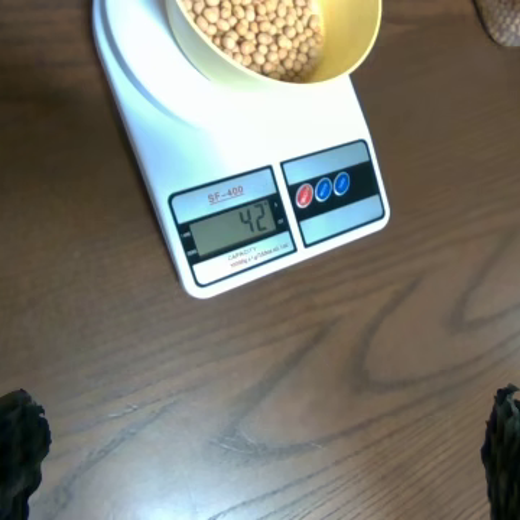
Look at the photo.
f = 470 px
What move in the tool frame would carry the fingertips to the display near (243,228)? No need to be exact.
left 2 cm; down 3 cm; forward 19 cm
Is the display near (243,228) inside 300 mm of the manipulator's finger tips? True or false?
true
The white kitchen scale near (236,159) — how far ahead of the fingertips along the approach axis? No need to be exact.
20 cm
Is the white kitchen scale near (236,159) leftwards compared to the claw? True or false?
true
